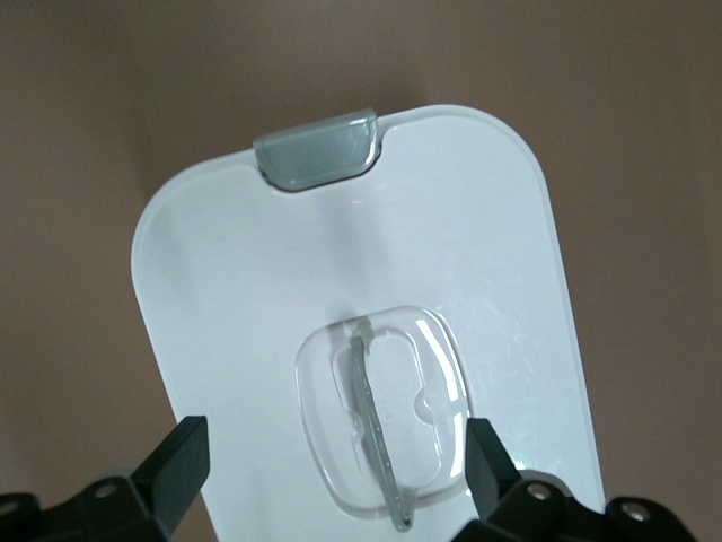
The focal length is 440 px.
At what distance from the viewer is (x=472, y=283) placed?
24.6 centimetres

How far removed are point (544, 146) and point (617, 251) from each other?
121 millimetres

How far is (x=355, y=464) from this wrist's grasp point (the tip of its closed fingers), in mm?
116

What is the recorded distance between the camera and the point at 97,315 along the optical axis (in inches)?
15.09

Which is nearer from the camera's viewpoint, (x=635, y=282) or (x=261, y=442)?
(x=261, y=442)

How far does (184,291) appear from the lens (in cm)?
23.7

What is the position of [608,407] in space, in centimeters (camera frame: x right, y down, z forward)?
(24.0, 12.9, 42.6)

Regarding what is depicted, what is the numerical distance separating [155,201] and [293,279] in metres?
0.08

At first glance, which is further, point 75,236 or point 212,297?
point 75,236

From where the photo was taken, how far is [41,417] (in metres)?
0.39

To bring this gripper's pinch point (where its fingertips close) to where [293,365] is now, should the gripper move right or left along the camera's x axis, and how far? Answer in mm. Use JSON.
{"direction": "left", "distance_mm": 30}

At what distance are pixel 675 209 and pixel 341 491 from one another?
1.264 feet

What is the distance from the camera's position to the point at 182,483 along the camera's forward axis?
130mm

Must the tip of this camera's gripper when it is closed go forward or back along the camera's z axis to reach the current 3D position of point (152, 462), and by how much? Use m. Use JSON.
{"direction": "back", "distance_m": 0.045}

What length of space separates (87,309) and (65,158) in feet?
0.43

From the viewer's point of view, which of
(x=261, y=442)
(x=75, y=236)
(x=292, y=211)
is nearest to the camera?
(x=292, y=211)

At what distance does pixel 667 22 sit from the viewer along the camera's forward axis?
0.38m

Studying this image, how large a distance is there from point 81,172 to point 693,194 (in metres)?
0.55

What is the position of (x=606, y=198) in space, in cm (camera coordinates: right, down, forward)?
(22.2, -7.1, 39.8)

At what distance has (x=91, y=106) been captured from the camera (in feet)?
1.18

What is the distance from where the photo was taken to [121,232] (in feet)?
1.23

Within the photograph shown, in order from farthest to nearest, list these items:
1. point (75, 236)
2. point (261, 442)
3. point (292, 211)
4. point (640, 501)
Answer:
1. point (75, 236)
2. point (261, 442)
3. point (292, 211)
4. point (640, 501)

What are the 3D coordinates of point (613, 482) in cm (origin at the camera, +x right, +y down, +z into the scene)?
(25.1, 20.9, 43.8)

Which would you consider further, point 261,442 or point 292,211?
point 261,442

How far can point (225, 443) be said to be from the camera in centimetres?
25.4

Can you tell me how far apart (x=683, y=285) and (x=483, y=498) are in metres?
0.40

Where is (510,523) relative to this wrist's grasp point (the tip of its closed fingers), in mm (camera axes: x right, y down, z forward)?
(41, -11, -74)
